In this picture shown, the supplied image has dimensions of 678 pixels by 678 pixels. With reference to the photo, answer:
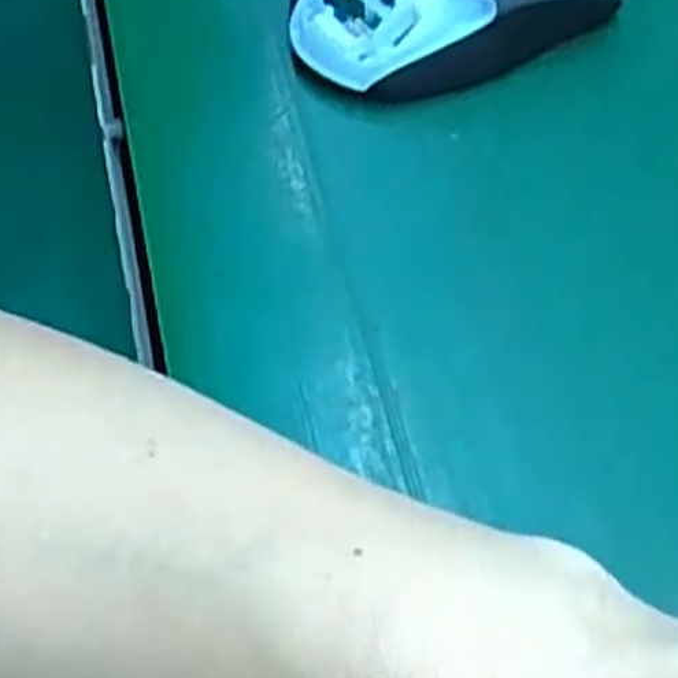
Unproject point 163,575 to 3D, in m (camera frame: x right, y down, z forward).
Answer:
(-0.028, 0.038, 0.171)

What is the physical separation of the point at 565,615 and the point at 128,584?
7.0 cm

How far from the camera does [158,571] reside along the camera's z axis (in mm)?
171

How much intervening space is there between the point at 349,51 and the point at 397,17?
1.7 cm

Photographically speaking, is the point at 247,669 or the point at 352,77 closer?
the point at 247,669

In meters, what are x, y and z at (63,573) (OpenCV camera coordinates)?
(-0.045, 0.038, 0.173)

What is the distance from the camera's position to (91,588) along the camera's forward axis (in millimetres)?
171

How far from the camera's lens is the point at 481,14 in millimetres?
299

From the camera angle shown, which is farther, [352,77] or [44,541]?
[352,77]

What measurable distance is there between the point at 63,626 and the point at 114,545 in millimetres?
15

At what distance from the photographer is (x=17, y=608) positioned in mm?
172

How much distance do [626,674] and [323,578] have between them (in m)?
0.05

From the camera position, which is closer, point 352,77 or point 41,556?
point 41,556

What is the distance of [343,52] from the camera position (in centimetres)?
30.5

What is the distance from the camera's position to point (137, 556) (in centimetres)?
17.3

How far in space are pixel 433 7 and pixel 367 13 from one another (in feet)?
0.08

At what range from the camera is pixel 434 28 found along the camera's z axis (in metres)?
0.30

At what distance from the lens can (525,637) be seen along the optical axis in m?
0.16

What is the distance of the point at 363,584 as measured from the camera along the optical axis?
167 mm

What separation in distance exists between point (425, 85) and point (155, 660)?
19.3cm

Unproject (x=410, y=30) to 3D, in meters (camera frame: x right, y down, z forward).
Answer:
(0.020, -0.088, 0.298)
